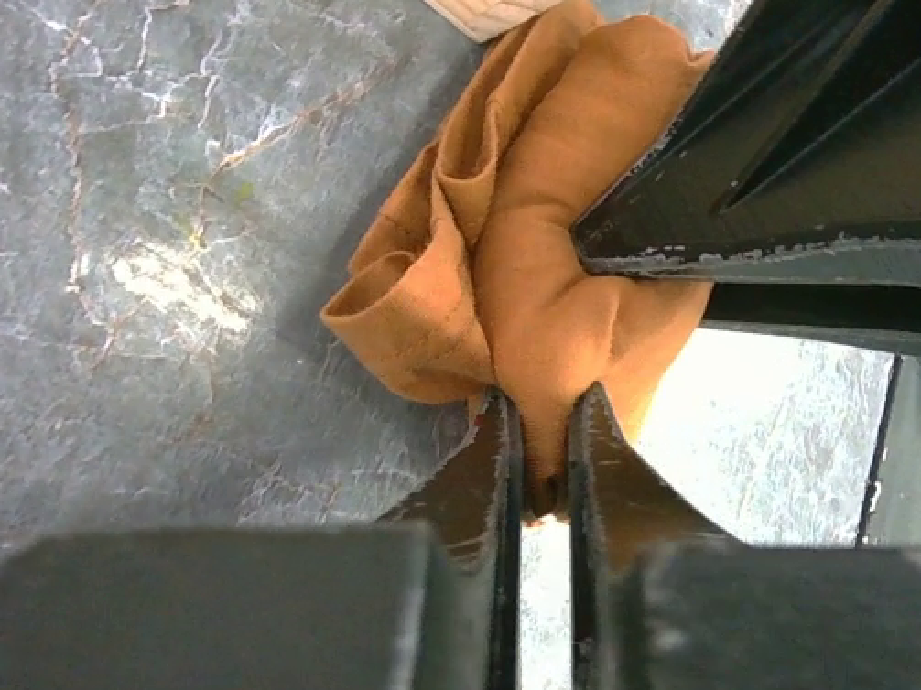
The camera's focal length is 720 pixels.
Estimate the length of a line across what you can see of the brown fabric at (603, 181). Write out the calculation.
Physical span ≈ 9.1 cm
Endpoints: (454, 399), (691, 55)
Apparent span = √((691 - 454)² + (399 - 55)²) = 418 px
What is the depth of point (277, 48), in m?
0.137
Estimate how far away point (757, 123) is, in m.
0.130
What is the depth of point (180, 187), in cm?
12.5
